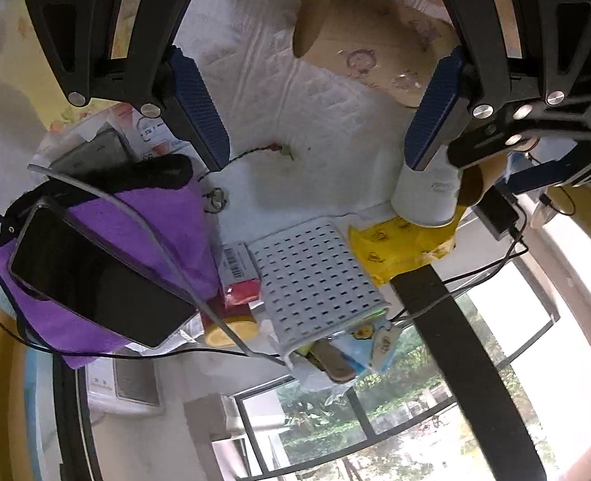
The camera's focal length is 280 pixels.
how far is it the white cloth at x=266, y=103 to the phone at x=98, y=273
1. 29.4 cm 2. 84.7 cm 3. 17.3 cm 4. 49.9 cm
3
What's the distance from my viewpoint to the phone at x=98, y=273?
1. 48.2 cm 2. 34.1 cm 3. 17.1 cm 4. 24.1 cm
3
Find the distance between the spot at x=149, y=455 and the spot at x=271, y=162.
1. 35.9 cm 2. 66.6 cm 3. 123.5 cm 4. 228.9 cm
4
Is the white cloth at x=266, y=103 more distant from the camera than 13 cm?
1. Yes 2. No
1
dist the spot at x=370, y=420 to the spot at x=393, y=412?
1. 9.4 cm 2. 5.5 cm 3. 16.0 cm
3
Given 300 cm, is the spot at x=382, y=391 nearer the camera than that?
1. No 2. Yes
2
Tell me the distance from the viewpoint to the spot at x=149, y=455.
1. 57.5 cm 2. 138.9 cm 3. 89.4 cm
2
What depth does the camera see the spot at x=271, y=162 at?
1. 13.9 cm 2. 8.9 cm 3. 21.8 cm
3
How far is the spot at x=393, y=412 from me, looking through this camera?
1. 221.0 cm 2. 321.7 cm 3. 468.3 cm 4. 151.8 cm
4
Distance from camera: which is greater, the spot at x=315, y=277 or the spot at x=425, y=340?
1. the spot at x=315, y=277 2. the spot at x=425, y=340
2
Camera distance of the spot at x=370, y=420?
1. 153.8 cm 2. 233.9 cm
1
